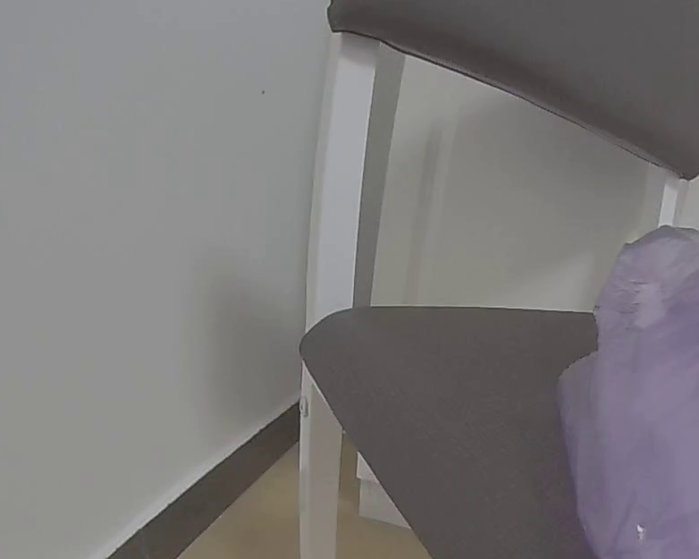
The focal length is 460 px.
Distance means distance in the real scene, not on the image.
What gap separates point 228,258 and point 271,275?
12.0 centimetres

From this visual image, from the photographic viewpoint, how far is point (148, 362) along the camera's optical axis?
58.2 cm

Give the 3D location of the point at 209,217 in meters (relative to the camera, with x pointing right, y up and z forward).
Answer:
(-0.189, 0.086, 0.660)

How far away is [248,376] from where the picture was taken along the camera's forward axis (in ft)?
2.588

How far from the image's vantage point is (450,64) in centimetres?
31.6

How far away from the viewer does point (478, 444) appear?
14.4cm

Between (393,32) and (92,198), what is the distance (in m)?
0.350

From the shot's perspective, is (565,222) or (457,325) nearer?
(457,325)

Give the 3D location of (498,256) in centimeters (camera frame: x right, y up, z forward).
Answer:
(17.6, 3.3, 55.0)

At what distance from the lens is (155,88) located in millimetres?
531

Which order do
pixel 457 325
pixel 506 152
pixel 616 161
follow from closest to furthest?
1. pixel 457 325
2. pixel 616 161
3. pixel 506 152

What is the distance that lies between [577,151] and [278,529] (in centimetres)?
68.5

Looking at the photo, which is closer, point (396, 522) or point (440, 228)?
point (440, 228)

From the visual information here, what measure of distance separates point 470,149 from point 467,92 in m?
0.069

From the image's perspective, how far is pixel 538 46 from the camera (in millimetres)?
309

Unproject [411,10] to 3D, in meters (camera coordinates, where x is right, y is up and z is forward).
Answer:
(0.029, 0.167, 0.280)

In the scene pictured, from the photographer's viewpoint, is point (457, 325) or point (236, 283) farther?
point (236, 283)

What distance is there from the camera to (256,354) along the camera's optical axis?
802 mm

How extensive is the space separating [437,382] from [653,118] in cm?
34.3

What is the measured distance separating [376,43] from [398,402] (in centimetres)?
23.5

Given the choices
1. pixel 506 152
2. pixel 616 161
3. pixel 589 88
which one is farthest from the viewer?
pixel 506 152

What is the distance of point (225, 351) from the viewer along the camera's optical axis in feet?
2.378

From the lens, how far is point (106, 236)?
508 millimetres
